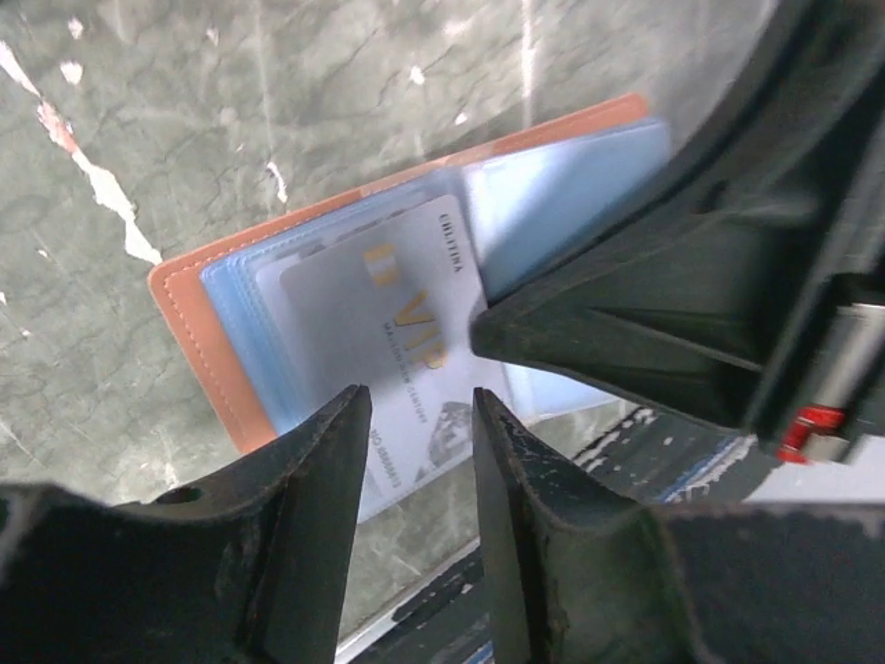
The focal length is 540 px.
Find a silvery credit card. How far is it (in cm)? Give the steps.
Position in the image: (374, 311)
Opposite edges: (304, 397), (467, 331)
Span in pixels = √((467 − 304)² + (397 − 331)²) = 176 px
Actual span ≈ 5.3 cm
Depth = focal length × actual span ÷ span in pixels = 540 × 5.3 ÷ 176 = 16.3 cm
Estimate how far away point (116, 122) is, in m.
0.121
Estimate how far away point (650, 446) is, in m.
0.256
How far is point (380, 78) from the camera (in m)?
0.144
